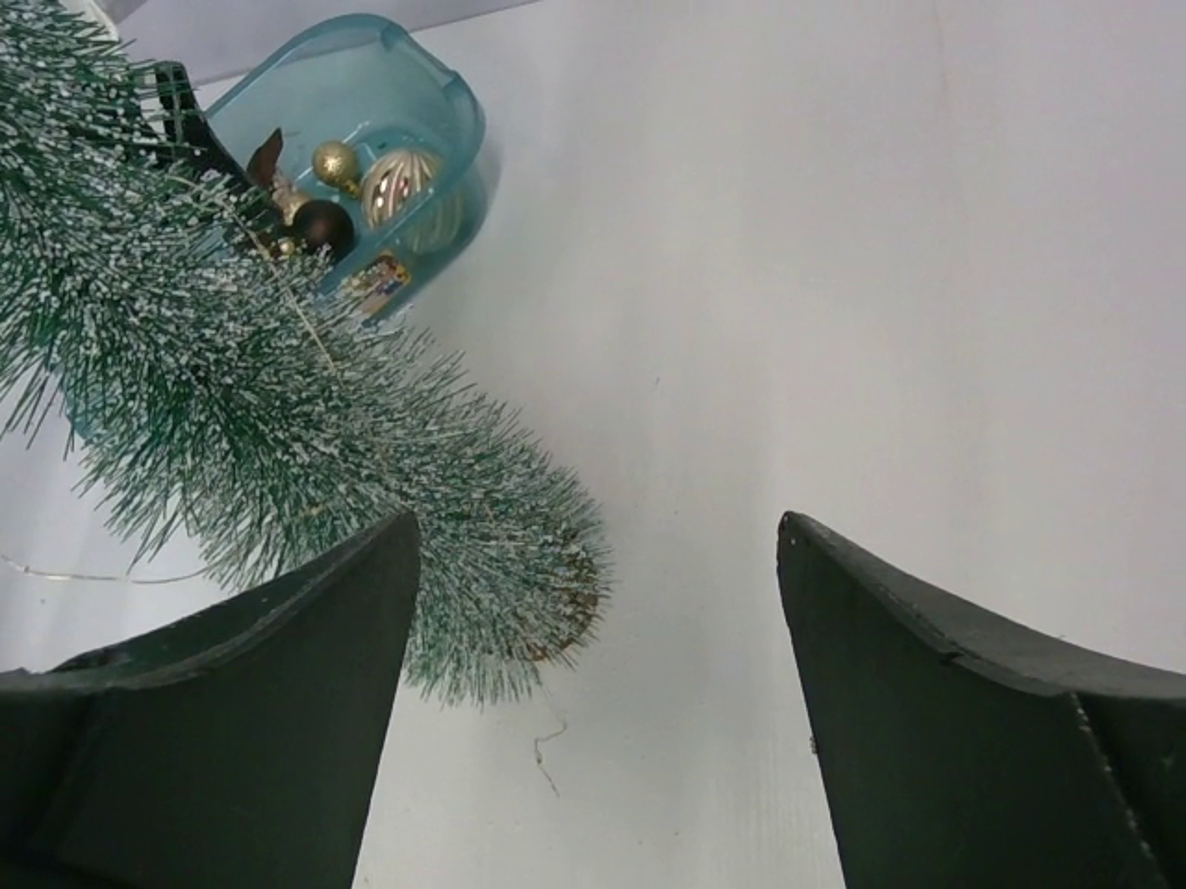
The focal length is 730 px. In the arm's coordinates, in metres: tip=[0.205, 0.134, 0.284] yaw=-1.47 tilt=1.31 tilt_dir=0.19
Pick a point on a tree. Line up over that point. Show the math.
Tree: pixel (280, 426)
Spot straight below the gripper: (764, 670)
Gap right in the picture ≈ -0.110 m
Gap up in the picture ≈ 0.050 m
Picture right, in the arm's axes = (cos(yaw), sin(yaw)) = (cos(-1.47), sin(-1.47)) = (0.101, -0.995)
Picture up, in the arm's axes = (-sin(yaw), cos(yaw)) = (0.995, 0.101)
Move = gap right × picture right + gap up × picture up = -0.110 × (0.101, -0.995) + 0.050 × (0.995, 0.101) = (0.039, 0.115) m
Target = tip + move = (0.205, 0.134) + (0.039, 0.115) = (0.244, 0.249) m
Length of the move = √(0.039² + 0.115²) = 0.121 m
Lined up to begin with (within 0.02 m)? 0.121 ≥ 0.02, so no
